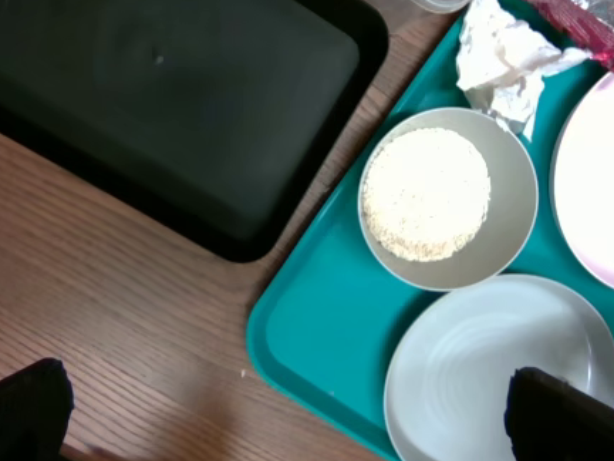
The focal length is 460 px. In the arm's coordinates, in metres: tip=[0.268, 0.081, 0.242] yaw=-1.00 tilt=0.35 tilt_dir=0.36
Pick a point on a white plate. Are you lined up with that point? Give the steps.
White plate: pixel (513, 322)
Going straight down, the gripper lands at: (262, 228)
Gap right in the picture ≈ 0.197 m
Gap up in the picture ≈ -0.073 m
Picture right, in the arm's axes = (cos(yaw), sin(yaw)) = (cos(-1.00), sin(-1.00)) = (0.540, -0.841)
Picture up, in the arm's axes = (-sin(yaw), cos(yaw)) = (0.841, 0.540)
Move = gap right × picture right + gap up × picture up = 0.197 × (0.540, -0.841) + (-0.073) × (0.841, 0.540) = (0.045, -0.205) m
Target = tip + move = (0.268, 0.081) + (0.045, -0.205) = (0.313, -0.124) m
Distance to move = √(0.045² + (-0.205)²) = 0.210 m
Lined up (within 0.02 m)? 0.210 ≥ 0.02, so no
